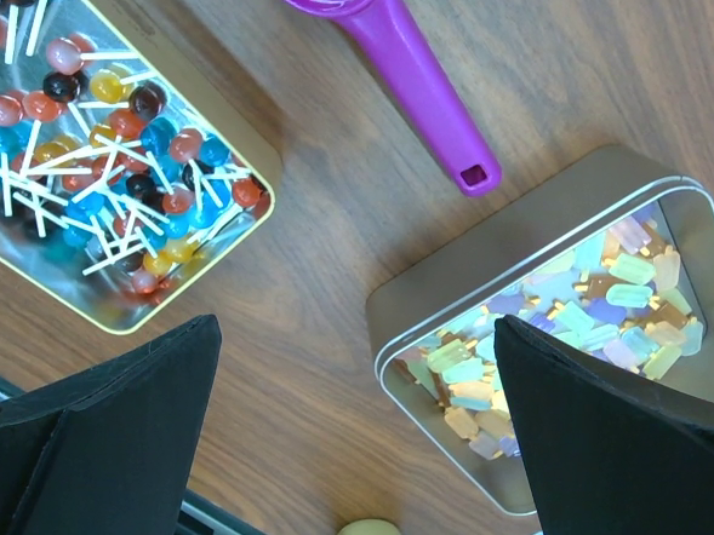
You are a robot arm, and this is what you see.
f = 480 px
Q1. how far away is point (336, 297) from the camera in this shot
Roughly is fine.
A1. Maybe 0.30 m.

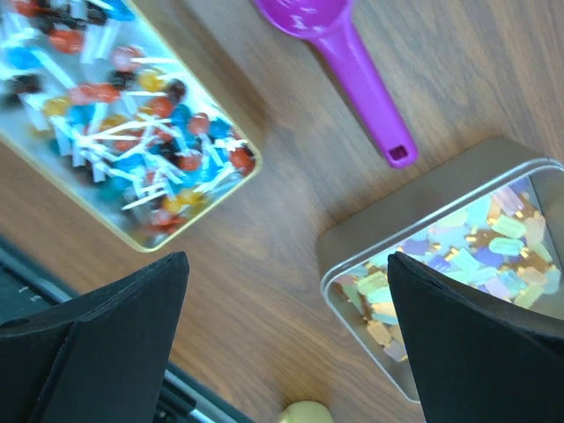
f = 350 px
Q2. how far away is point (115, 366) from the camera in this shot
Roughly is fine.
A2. Maybe 0.09 m.

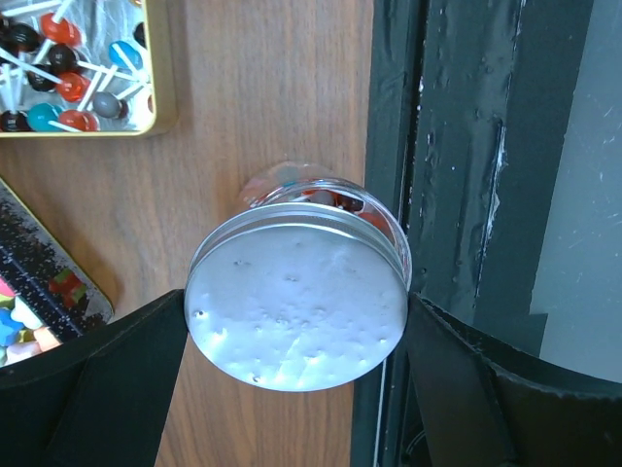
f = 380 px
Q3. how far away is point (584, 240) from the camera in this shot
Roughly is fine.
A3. Maybe 0.29 m.

